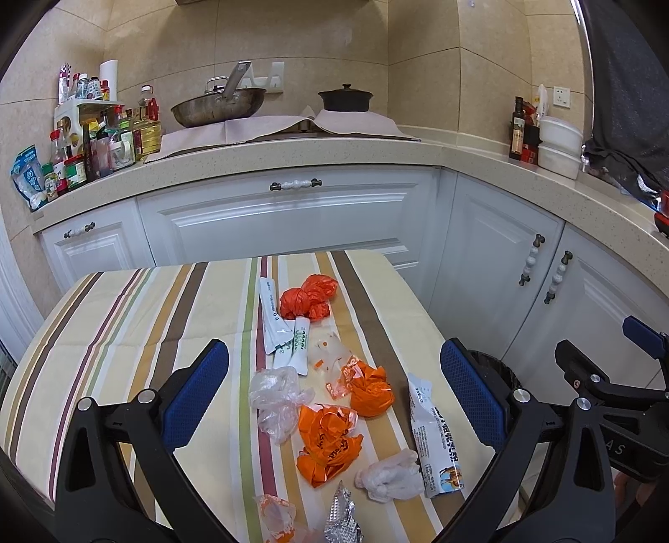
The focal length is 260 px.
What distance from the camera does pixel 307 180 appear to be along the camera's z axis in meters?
0.573

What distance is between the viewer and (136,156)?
606 millimetres

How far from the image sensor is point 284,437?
20.6 cm

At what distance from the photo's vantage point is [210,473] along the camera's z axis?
0.166 m

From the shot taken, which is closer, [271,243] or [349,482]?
[349,482]

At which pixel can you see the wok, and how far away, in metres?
[218, 109], 0.564 metres

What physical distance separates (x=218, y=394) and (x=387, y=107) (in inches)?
50.49

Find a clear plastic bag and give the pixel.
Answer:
(276, 397)

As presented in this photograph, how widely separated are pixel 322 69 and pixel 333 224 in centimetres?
78.9

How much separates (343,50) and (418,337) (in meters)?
1.196

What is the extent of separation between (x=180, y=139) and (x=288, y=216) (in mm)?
399

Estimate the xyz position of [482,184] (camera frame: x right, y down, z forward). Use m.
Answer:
(0.364, -0.211, 0.541)

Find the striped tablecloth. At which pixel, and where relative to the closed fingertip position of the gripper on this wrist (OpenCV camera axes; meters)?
(126, 318), offset (-0.366, 0.049, 0.204)

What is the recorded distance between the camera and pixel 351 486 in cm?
16.9

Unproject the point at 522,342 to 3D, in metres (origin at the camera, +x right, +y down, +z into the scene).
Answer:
(0.443, 0.173, 0.478)

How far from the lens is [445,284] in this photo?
768 millimetres

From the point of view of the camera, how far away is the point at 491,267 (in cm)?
55.9

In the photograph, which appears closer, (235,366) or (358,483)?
(358,483)

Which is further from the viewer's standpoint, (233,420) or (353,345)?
(353,345)

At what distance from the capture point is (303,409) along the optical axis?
0.226m
